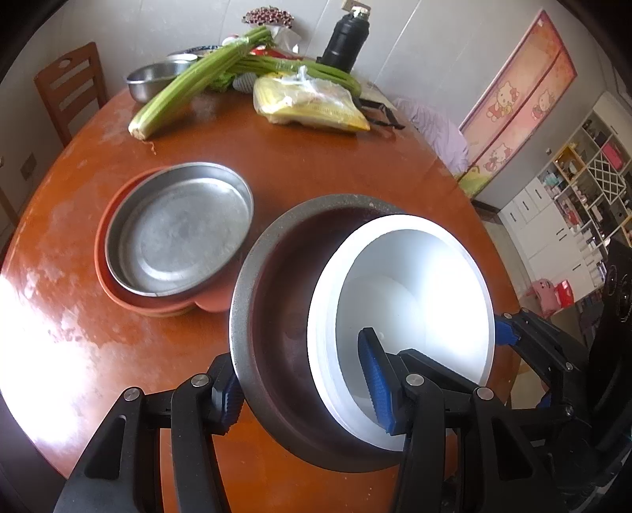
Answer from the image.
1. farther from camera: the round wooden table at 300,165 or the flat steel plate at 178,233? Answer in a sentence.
The round wooden table sits farther back.
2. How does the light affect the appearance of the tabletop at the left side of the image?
It causes a bright, overexposed glare.
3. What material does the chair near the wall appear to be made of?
Brown wood
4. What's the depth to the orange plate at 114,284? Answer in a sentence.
The orange plate at 114,284 sits about 5.5 inches away.
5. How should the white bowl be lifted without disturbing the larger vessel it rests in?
Grip it firmly by the rim and lift it slowly upward.
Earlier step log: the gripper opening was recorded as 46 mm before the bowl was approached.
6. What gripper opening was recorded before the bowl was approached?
The recorded gripper opening was 46 mm.
